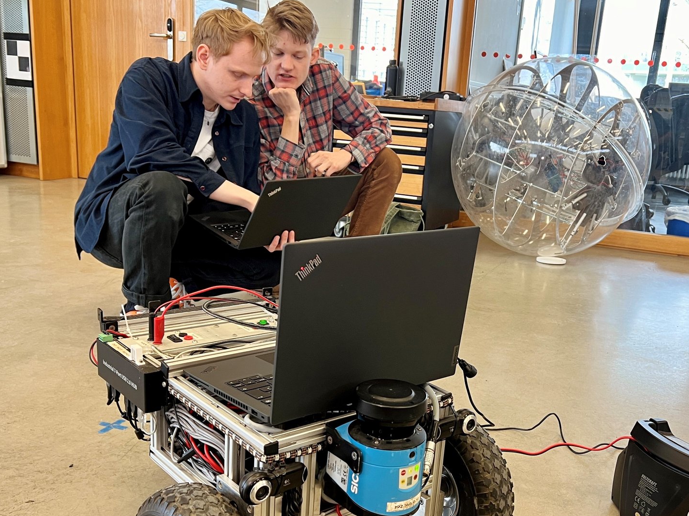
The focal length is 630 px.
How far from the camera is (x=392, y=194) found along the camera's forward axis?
2.45 meters

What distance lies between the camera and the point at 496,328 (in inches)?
89.2

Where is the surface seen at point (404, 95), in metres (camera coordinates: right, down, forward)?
(0.37, -1.00, 3.88)

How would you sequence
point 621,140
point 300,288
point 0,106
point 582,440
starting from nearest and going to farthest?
point 300,288 → point 582,440 → point 621,140 → point 0,106

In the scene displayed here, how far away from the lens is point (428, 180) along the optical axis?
11.5ft

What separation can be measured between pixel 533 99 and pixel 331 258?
2565mm

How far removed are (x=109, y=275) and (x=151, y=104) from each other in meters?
1.17

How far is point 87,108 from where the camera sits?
529cm

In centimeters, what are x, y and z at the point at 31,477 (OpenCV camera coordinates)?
(-59, 42, 124)

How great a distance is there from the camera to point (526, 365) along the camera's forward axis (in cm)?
193

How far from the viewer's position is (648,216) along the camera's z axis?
397 cm

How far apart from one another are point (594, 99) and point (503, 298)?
1.11 m

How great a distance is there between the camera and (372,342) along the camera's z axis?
0.86 metres

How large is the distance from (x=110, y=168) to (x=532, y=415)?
131cm

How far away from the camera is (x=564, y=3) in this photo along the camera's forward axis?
13.3ft

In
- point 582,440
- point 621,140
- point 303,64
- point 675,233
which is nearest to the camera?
point 582,440

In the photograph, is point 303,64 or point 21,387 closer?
point 21,387

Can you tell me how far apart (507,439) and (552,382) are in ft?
1.39

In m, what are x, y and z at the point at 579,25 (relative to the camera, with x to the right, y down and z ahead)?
(1.53, -1.51, 4.03)

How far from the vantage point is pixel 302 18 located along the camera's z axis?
186 centimetres

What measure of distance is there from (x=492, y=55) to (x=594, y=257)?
1.55 metres

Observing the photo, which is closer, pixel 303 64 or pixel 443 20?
pixel 303 64
